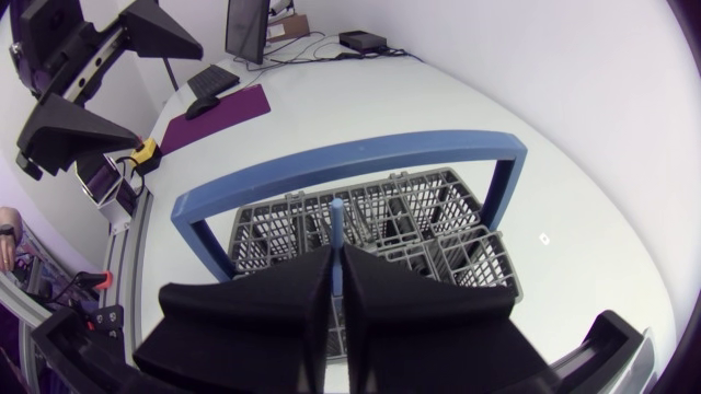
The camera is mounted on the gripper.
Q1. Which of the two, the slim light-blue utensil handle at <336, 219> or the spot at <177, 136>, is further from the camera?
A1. the spot at <177, 136>

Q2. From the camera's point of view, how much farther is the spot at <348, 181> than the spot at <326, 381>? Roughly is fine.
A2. 0.21 m

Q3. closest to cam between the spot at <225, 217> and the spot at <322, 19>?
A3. the spot at <225, 217>

